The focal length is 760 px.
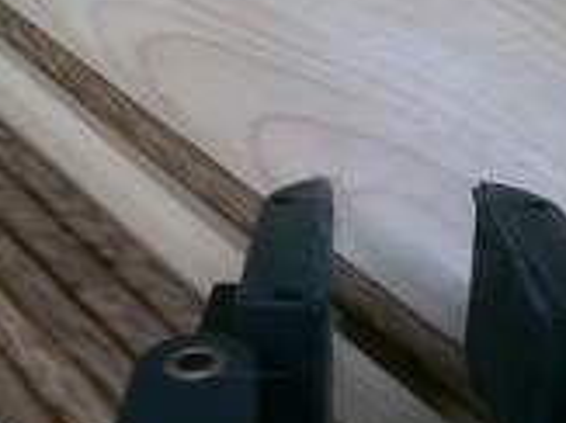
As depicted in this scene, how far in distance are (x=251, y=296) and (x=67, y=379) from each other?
2.03 inches

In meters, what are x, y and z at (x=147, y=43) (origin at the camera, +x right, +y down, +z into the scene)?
(-0.025, -0.032, 0.145)

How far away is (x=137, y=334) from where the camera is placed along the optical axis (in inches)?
4.56

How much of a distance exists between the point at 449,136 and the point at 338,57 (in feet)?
0.086

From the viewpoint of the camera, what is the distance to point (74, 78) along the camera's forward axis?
144mm

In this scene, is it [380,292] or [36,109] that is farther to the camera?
[36,109]

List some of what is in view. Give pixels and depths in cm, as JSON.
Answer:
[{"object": "lone chopstick", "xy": [130, 119], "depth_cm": 13.7}]

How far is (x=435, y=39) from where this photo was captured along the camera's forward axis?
0.135 metres

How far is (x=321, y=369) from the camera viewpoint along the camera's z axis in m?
0.073

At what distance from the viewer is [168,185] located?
130 mm

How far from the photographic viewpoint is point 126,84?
141 millimetres

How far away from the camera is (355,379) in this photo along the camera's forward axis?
109 millimetres

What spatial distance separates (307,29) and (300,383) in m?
0.084

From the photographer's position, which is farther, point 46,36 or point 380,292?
point 46,36

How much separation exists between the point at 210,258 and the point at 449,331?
0.039 metres

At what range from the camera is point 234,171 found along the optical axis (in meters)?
0.129

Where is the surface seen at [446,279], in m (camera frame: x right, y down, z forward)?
(0.025, 0.010, 0.114)

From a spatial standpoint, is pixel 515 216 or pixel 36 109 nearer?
pixel 515 216
